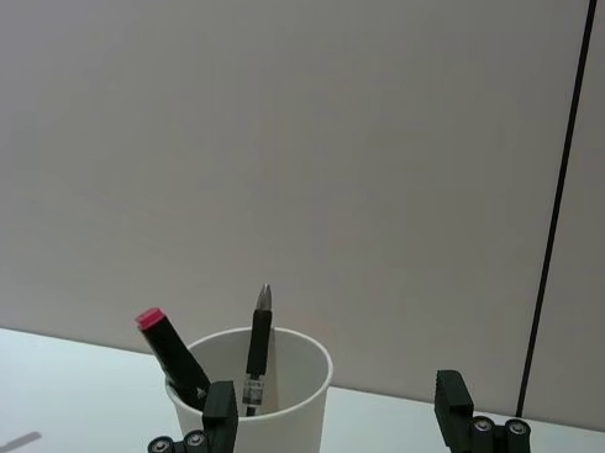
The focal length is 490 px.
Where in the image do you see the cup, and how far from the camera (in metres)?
(257, 420), 0.228 metres

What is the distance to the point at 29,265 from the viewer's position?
50.2 centimetres

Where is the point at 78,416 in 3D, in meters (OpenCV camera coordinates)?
(-0.185, 0.157, 0.400)

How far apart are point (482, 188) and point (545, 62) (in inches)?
3.48

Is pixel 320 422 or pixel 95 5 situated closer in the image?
pixel 320 422

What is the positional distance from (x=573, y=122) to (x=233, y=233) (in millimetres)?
266

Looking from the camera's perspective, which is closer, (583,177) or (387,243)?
(583,177)

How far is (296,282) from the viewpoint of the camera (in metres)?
0.411

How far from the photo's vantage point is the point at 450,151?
33.7 centimetres

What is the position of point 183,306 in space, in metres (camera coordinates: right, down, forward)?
(-0.111, 0.076, 0.458)

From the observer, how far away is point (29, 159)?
457 millimetres

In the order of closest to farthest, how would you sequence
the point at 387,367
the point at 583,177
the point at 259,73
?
the point at 583,177 < the point at 259,73 < the point at 387,367

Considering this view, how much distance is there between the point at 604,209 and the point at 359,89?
18.5cm

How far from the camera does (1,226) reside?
49.5cm

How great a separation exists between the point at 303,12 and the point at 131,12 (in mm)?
137

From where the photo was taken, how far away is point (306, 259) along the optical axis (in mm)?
401

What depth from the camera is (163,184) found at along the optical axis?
42.1 cm

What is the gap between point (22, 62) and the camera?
1.394 feet
